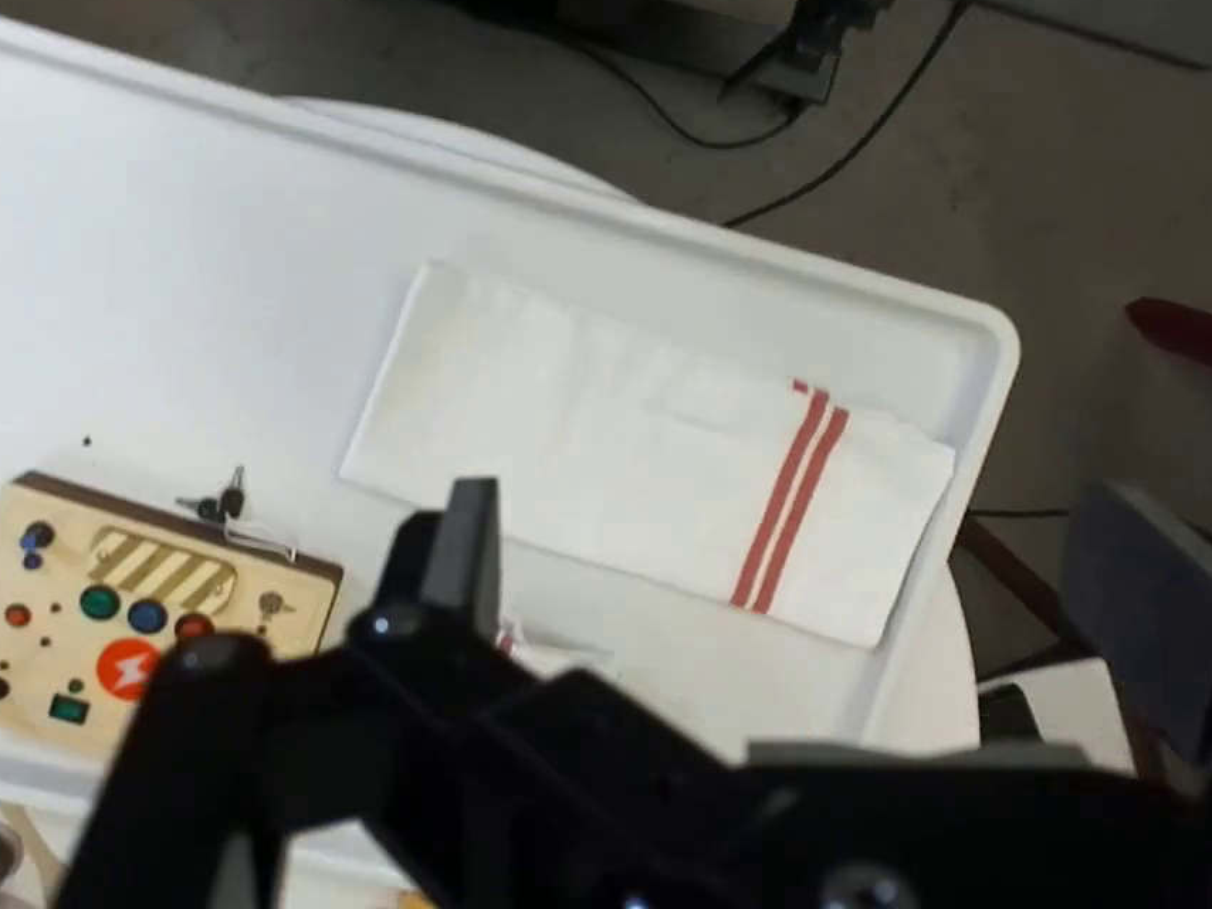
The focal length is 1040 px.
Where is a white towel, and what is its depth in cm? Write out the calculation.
Location: (690, 471)
Opposite edges: (383, 367), (914, 547)
Size in pixels = √((914 - 383)² + (547 - 367)²) = 561 px
Physical size ≈ 34.4 cm
Distance from the camera = focal length × physical size / size in pixels = 1040 × 34.4 / 561 = 63.8 cm
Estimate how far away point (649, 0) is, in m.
1.408
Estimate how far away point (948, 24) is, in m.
1.450
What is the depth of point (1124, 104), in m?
1.483
